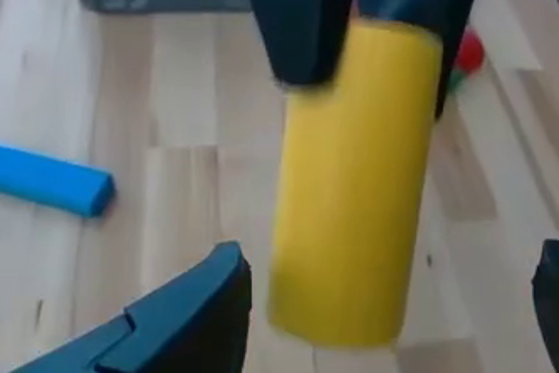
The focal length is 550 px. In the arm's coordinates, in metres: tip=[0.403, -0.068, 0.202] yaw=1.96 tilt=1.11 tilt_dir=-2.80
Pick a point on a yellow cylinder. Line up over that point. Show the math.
Yellow cylinder: at (351, 180)
Spot straight below the gripper: (390, 271)
Error right in the picture ≈ -0.010 m
Error up in the picture ≈ 0.006 m
Picture right, in the arm's axes = (cos(yaw), sin(yaw)) = (cos(1.96), sin(1.96)) = (-0.379, 0.925)
Picture up, in the arm's axes = (-sin(yaw), cos(yaw)) = (-0.925, -0.379)
Move = error right × picture right + error up × picture up = -0.010 × (-0.379, 0.925) + 0.006 × (-0.925, -0.379) = (-0.002, -0.012) m
Target = tip + move = (0.403, -0.068) + (-0.002, -0.012) = (0.401, -0.080) m
Distance to move = √((-0.002)² + (-0.012)²) = 0.012 m
Lined up to begin with (within 0.02 m)? 0.012 < 0.02, so yes
